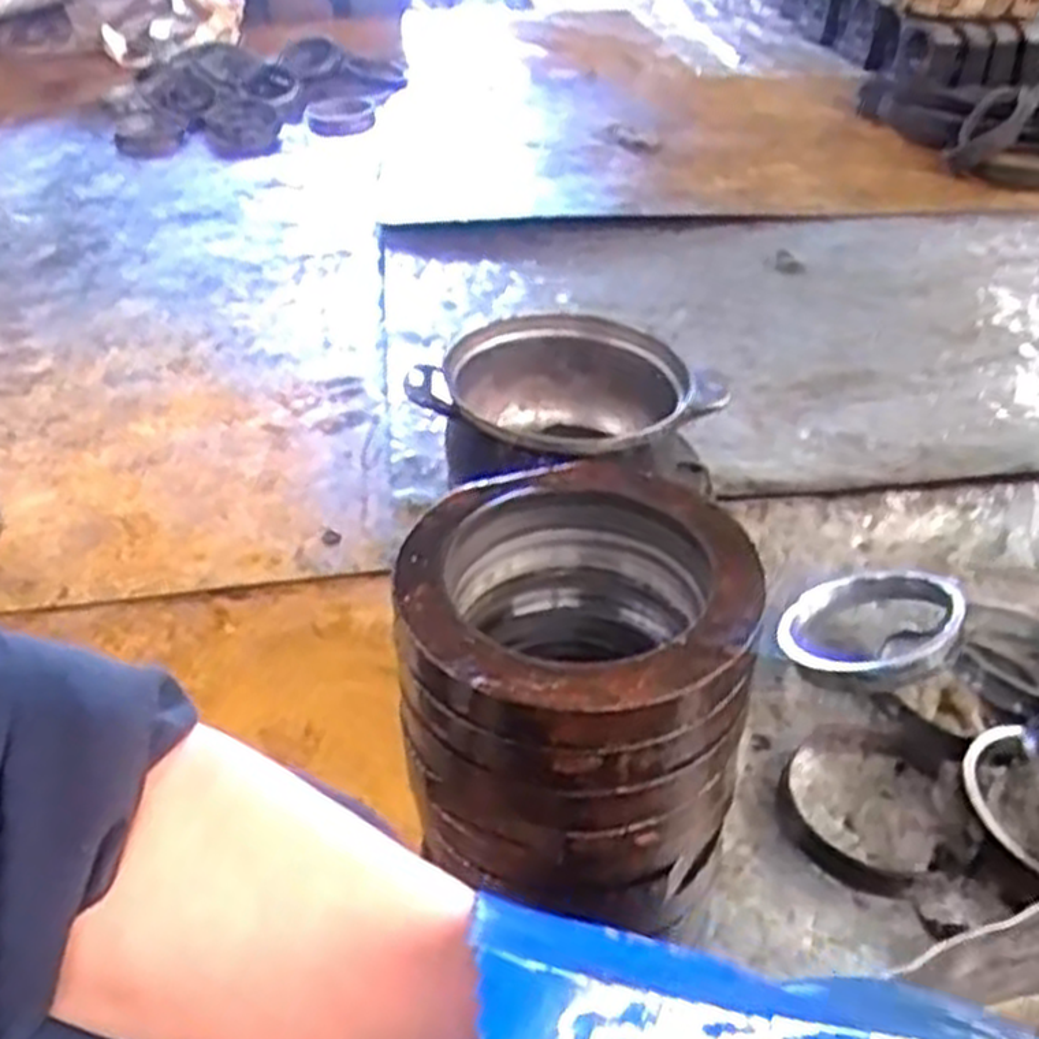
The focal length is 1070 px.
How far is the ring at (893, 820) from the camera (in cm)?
92.9
